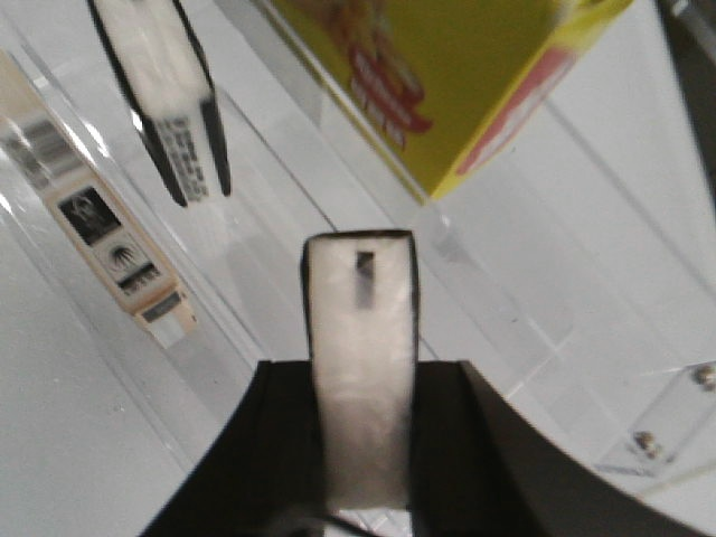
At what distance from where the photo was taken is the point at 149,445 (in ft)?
0.926

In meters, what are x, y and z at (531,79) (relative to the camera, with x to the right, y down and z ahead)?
(0.038, -0.038, 0.119)

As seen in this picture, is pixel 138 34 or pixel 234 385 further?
pixel 234 385

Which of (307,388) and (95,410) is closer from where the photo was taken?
(307,388)

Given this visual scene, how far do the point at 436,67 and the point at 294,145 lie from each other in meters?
0.223

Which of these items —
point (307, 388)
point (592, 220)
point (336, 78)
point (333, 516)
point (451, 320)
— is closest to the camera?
point (333, 516)

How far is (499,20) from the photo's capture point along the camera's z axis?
0.351 ft

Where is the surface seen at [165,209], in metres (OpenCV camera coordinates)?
(-0.108, -0.026, 0.315)

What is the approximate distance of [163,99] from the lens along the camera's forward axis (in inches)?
6.94

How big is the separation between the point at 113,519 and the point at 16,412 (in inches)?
2.83

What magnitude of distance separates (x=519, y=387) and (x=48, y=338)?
0.262 metres

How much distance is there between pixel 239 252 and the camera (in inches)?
12.52

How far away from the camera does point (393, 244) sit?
9.4cm

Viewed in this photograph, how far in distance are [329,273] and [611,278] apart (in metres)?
0.319

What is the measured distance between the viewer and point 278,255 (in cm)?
32.2

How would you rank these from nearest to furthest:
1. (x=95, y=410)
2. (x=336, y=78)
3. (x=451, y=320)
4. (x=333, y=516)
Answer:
(x=333, y=516) < (x=336, y=78) < (x=95, y=410) < (x=451, y=320)

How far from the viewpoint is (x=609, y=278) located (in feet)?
1.190

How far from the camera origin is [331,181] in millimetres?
343

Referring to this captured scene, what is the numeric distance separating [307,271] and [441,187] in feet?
0.277

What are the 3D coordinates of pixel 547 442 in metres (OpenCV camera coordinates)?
(0.030, 0.029, 0.086)

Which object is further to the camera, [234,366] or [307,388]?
[234,366]

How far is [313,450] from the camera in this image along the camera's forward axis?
8.6 centimetres

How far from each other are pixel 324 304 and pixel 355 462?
2.9 centimetres
